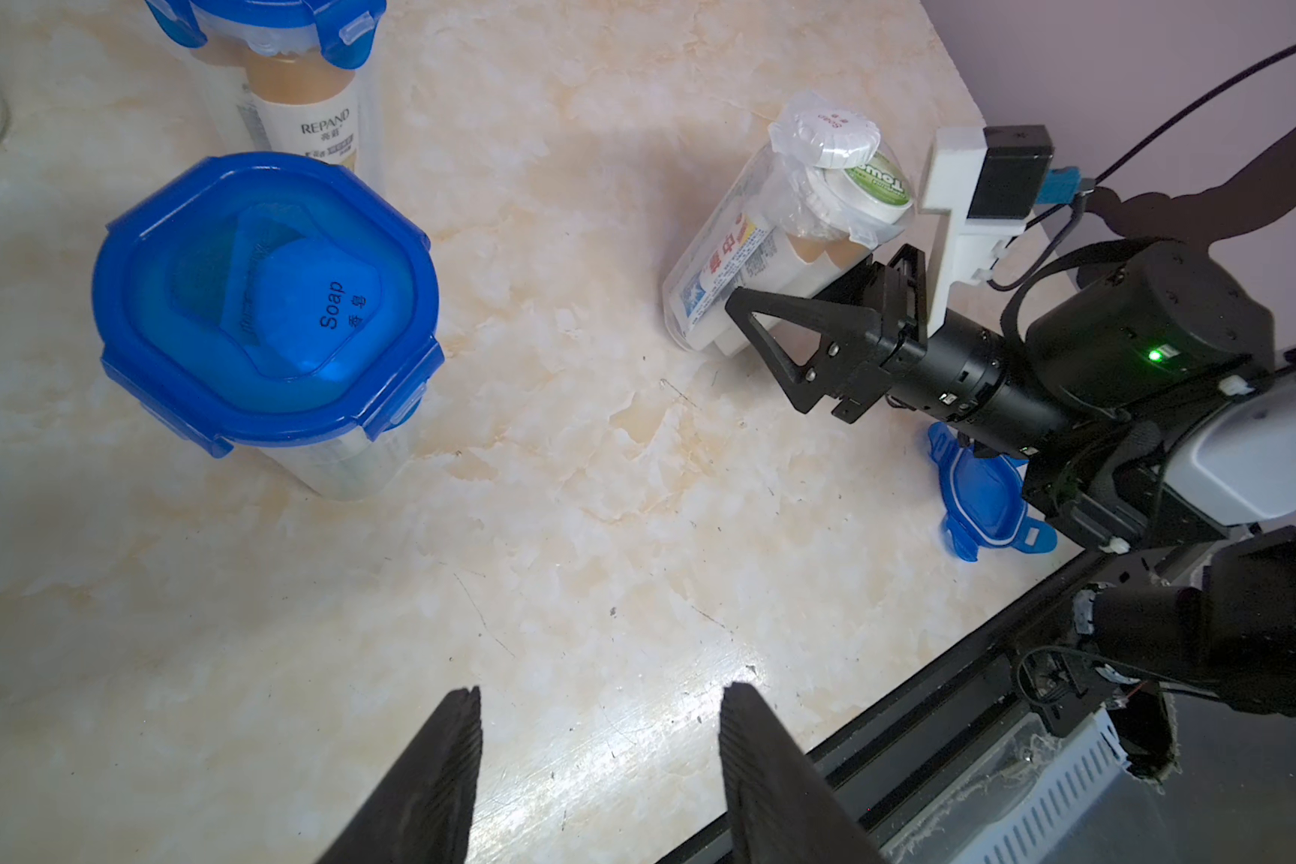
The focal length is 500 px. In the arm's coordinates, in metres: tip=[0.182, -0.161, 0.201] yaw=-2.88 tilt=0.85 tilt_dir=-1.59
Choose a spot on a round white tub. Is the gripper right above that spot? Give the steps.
Round white tub: pixel (823, 130)
Going straight down, the gripper lands at: (488, 654)
Gap right in the picture ≈ 0.128 m
Gap up in the picture ≈ 0.222 m
Picture right, in the arm's axes = (cos(yaw), sin(yaw)) = (cos(-2.88), sin(-2.88)) = (-0.966, -0.259)
Picture up, in the arm's axes = (-sin(yaw), cos(yaw)) = (0.259, -0.966)
Move = gap right · picture right + gap up · picture up = 0.128 · (-0.966, -0.259) + 0.222 · (0.259, -0.966) = (-0.066, -0.248) m
New position = tip + move = (0.182, -0.161) + (-0.066, -0.248) = (0.116, -0.409) m
Distance to move = √((-0.066)² + (-0.248)²) = 0.257 m
Lined up (within 0.02 m)? 0.257 ≥ 0.02, so no
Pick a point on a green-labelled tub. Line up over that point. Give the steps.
Green-labelled tub: pixel (879, 182)
Going straight down, the gripper lands at: (488, 654)
Gap right in the picture ≈ 0.158 m
Gap up in the picture ≈ 0.202 m
Picture right, in the arm's axes = (cos(yaw), sin(yaw)) = (cos(-2.88), sin(-2.88)) = (-0.966, -0.259)
Picture up, in the arm's axes = (-sin(yaw), cos(yaw)) = (0.259, -0.966)
Move = gap right · picture right + gap up · picture up = 0.158 · (-0.966, -0.259) + 0.202 · (0.259, -0.966) = (-0.100, -0.236) m
New position = tip + move = (0.182, -0.161) + (-0.100, -0.236) = (0.082, -0.397) m
Distance to move = √((-0.100)² + (-0.236)²) = 0.256 m
Already lined up (within 0.02 m)? 0.256 ≥ 0.02, so no
